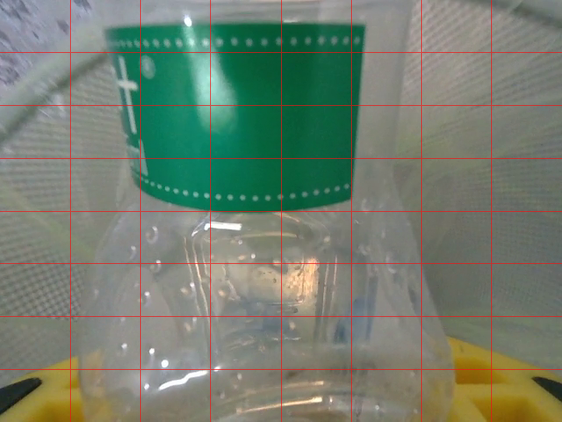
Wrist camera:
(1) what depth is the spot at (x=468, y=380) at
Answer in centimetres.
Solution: 7.0 cm
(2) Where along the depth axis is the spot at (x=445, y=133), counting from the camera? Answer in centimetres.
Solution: 18.2 cm
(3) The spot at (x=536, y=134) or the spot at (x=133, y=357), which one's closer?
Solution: the spot at (x=133, y=357)
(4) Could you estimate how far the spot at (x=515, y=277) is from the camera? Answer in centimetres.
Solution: 19.0 cm
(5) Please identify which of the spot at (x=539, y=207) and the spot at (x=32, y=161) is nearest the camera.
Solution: the spot at (x=32, y=161)
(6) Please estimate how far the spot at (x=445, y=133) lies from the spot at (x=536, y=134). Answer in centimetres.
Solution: 4.2 cm
